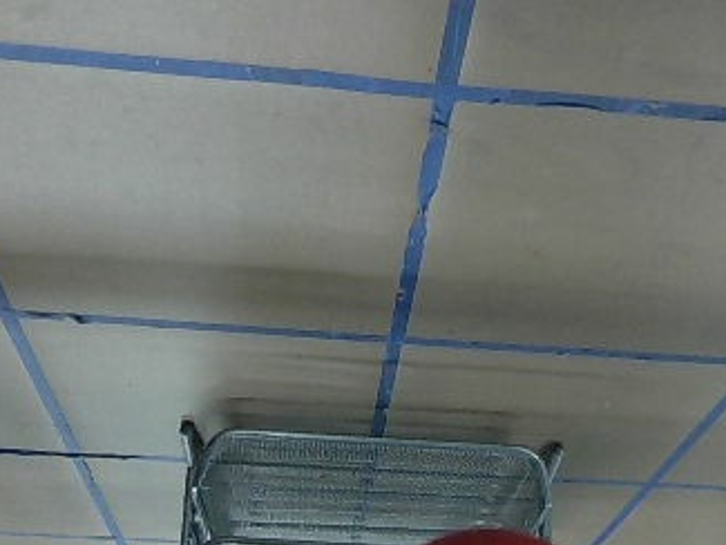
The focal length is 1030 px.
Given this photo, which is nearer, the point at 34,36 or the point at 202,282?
the point at 34,36

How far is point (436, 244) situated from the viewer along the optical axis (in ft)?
1.810

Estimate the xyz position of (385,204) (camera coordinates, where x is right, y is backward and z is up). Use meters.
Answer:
(0.011, -0.523, 0.034)

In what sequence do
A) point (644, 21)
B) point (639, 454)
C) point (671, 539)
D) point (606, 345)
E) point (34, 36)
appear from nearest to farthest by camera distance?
point (644, 21), point (34, 36), point (606, 345), point (639, 454), point (671, 539)

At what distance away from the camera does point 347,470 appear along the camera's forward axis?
2.595 feet

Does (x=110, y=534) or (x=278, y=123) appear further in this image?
(x=110, y=534)

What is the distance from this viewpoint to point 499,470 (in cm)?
78.6

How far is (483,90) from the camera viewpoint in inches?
17.54

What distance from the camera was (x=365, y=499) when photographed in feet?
2.715

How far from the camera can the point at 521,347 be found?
650 millimetres

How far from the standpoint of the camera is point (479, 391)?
2.330 feet

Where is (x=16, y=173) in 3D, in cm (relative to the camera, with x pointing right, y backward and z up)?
(-16.9, -51.7, 4.8)

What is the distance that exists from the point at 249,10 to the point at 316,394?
14.39 inches

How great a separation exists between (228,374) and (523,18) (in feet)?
1.225

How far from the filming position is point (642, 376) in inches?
26.68

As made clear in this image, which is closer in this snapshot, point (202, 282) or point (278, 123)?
point (278, 123)

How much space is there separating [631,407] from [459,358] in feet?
0.473

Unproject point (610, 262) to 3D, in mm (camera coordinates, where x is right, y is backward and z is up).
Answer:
(135, -558, 6)

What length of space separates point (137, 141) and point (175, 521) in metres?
0.591

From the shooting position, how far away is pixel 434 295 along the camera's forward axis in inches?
23.59

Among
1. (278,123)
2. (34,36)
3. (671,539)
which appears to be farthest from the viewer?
(671,539)

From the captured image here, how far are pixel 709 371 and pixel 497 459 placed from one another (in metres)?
0.183

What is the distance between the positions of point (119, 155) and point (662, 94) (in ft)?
0.827
